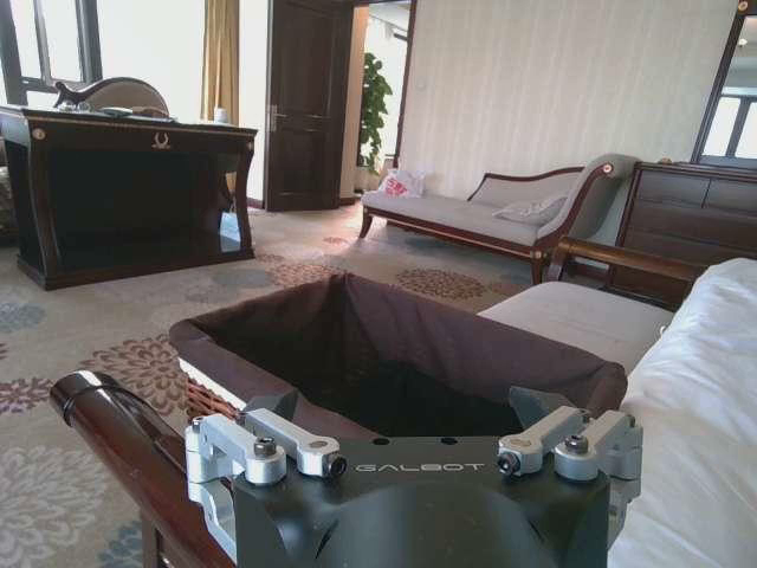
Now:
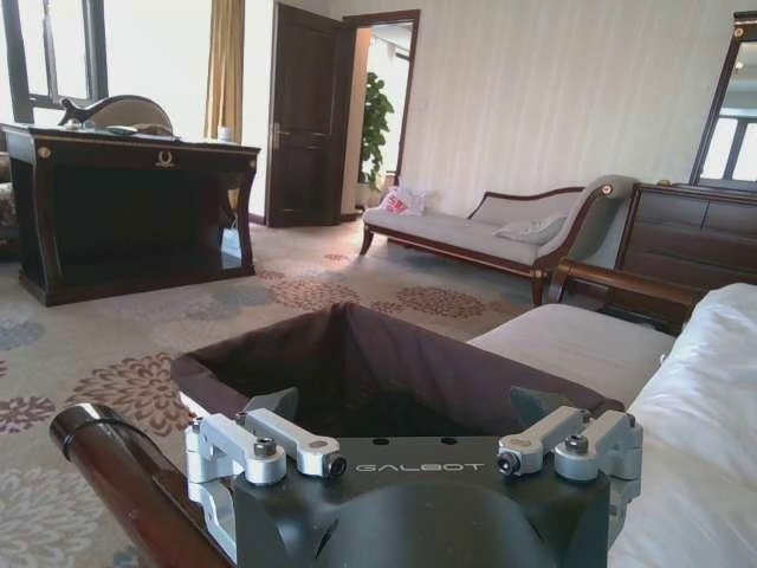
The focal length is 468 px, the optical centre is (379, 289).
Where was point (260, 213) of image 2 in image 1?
[259, 197]
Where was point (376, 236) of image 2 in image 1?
[376, 218]
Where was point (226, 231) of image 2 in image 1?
[224, 214]
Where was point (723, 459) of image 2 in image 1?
[722, 420]
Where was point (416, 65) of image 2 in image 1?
[415, 45]
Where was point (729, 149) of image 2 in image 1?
[731, 128]
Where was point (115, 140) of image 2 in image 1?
[110, 121]
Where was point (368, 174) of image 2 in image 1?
[367, 157]
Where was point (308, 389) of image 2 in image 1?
[307, 360]
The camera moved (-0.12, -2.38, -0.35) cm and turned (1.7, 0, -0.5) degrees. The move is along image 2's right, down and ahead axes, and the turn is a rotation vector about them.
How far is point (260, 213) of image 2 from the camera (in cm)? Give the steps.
In image 1: (259, 197)
Lens distortion: small
Corrected for the turn = (259, 197) rotated by (-1.7, 0, 0.5) degrees = (260, 210)
Shift in y = 210 - 213 = -3 px, too small to triangulate
Depth ≈ 440.2 cm
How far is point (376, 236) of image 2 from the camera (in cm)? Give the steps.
In image 1: (376, 218)
Lens distortion: small
Corrected for the turn = (376, 218) rotated by (-1.7, 0, 0.5) degrees = (377, 232)
Shift in y = 232 - 236 = -4 px, too small to triangulate
Depth ≈ 441.9 cm
